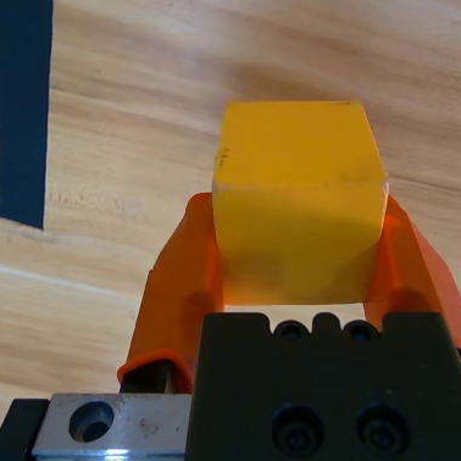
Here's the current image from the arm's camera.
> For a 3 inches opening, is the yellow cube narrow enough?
Yes.
